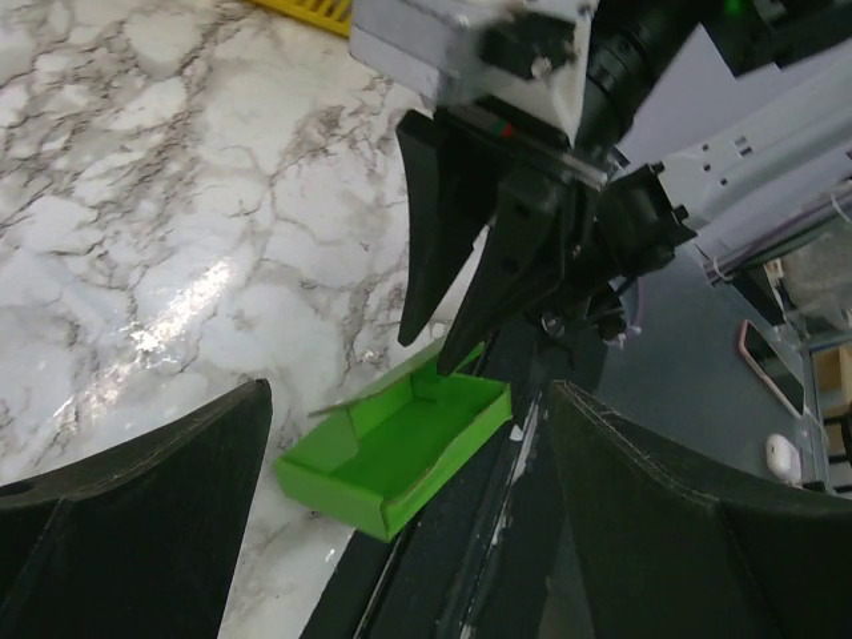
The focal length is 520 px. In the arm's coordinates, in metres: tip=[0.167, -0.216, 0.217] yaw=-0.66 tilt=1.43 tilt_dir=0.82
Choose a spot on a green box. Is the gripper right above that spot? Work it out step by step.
Green box: pixel (386, 449)
Going straight down, the gripper lands at: (228, 509)
Offset right in the picture ≈ 0.069 m
Offset up in the picture ≈ 0.031 m
Picture right, in the arm's axes = (cos(yaw), sin(yaw)) = (cos(-0.66), sin(-0.66)) = (0.790, -0.613)
Picture up, in the arm's axes = (-sin(yaw), cos(yaw)) = (0.613, 0.790)
Move = offset right * picture right + offset up * picture up = 0.069 * (0.790, -0.613) + 0.031 * (0.613, 0.790) = (0.074, -0.018) m
Goal = tip + move = (0.167, -0.216) + (0.074, -0.018) = (0.241, -0.234) m
Distance to move = sqrt(0.074^2 + (-0.018)^2) = 0.076 m
Lined up (within 0.02 m)? 0.076 >= 0.02, so no
